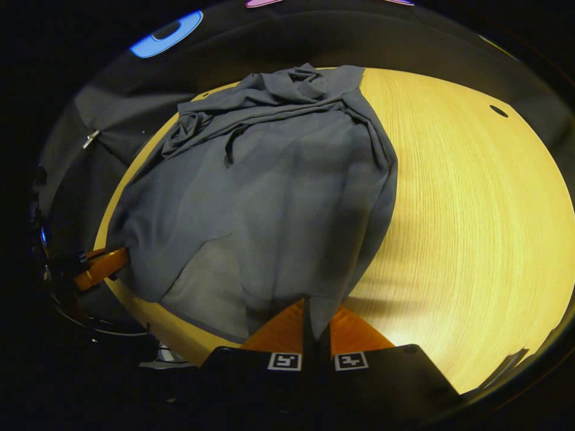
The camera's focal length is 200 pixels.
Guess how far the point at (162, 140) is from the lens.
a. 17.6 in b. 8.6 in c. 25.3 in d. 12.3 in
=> d.
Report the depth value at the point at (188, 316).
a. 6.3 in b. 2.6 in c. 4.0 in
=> a.
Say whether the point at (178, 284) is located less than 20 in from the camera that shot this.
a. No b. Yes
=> b.
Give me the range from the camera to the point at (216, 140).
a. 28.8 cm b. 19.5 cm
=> a.
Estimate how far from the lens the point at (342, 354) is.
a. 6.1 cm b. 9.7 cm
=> a.
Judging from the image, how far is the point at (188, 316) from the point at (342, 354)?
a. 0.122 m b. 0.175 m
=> b.
